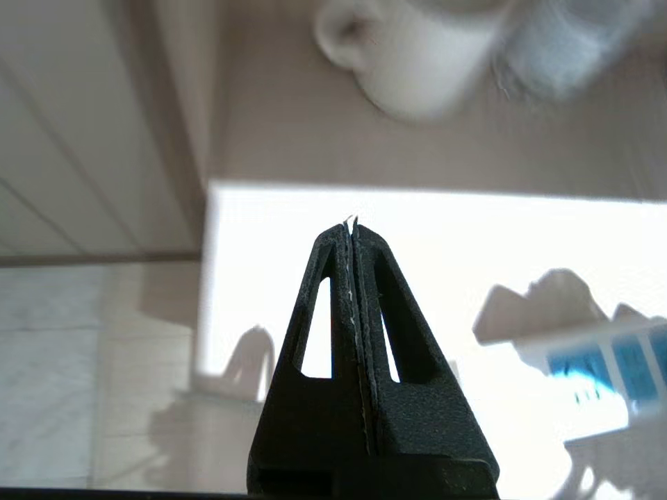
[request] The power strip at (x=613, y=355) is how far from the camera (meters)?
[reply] The camera is 0.342 m from the power strip at (x=613, y=355).
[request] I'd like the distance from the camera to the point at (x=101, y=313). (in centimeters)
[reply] Depth: 95.9 cm.
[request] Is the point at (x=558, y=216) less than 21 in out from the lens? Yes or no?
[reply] yes
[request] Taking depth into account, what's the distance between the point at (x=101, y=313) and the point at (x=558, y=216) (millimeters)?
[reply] Roughly 920 mm in a straight line.
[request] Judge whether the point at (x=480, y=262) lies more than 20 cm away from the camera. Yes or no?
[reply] yes
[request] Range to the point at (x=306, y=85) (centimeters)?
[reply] 37.9 cm or so.
